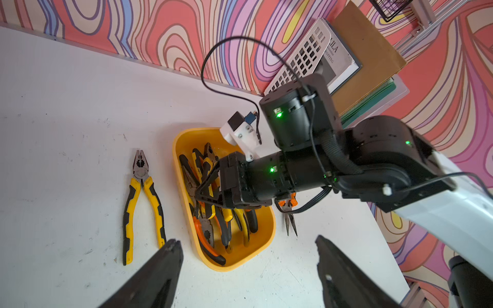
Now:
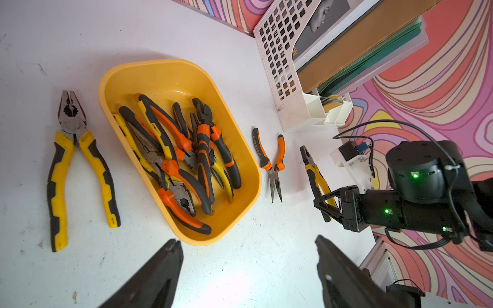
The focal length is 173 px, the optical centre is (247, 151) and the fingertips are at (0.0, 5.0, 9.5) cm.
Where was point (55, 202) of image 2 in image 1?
[128, 227]
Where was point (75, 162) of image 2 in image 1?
[140, 199]
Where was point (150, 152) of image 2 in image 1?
[192, 188]
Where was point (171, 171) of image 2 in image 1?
[203, 204]
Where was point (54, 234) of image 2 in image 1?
[125, 251]
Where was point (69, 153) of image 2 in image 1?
[138, 192]
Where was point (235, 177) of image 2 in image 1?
[253, 221]
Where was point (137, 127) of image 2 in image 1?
[187, 169]
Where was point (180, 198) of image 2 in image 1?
[205, 230]
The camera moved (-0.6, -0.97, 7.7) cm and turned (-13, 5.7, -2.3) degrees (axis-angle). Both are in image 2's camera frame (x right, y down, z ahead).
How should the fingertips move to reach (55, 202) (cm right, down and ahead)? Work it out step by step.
In image 1: (128, 227)
Lens distortion: small
With the camera's turn undone = (128, 227) rotated by (13, -5.7, 2.3) degrees = (108, 183)
Shift in x = 108 − 55 = 53 px
Pixels from centre = 108 − 247 = -139 px
Depth = (focal length × move right − pixels from centre × move ahead) ÷ shift = (173 × (-0.6) − (-139) × 7.7) ÷ 53 = (-103.8 − (-1070.3)) ÷ 53 = 966.5 ÷ 53 = 18.2 cm
Right of the camera ≈ -20.3 cm
Down from the camera ≈ 5.1 cm
From the fingertips = (right, down, depth) − fingertips = (-20.3, 5.1, 18.2) − (0.0, 5.0, 9.5) = (-20.3, 0.1, 8.7) cm
Between the fingers? no
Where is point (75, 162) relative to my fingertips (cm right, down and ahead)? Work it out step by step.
In image 1: (140, 199)
Lens distortion: small
With the camera's turn undone = (140, 199) rotated by (13, -5.7, 2.3) degrees = (118, 156)
Shift in x = 118 − 75 = 43 px
Pixels from centre = 118 − 247 = -129 px
Depth = (focal length × move right − pixels from centre × move ahead) ÷ shift = (173 × (-0.6) − (-129) × 7.7) ÷ 43 = (-103.8 − (-993.3)) ÷ 43 = 889.5 ÷ 43 = 20.7 cm
Right of the camera = (x − centre x) × depth ÷ focal length = (75 − 247) × 20.7 ÷ 173 = -20.6 cm
Down from the camera = (y − centre y) × depth ÷ focal length = (162 − 151) × 20.7 ÷ 173 = 1.3 cm
From the fingertips = (right, down, depth) − fingertips = (-20.6, 1.3, 20.7) − (0.0, 5.0, 9.5) = (-20.6, -3.7, 11.2) cm
Between the fingers? no
